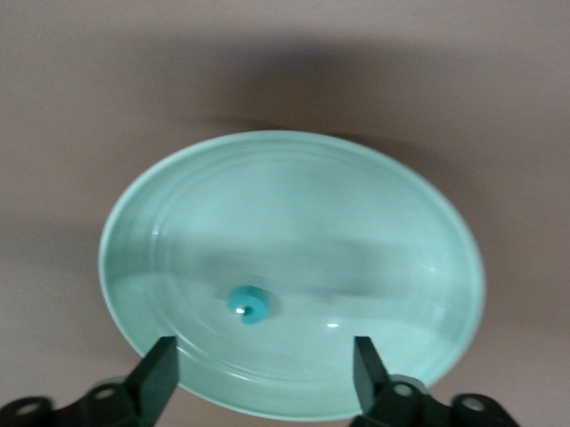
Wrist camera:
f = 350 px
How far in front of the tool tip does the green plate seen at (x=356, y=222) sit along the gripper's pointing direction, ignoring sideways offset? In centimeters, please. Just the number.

1.7

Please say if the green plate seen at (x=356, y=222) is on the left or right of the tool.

right

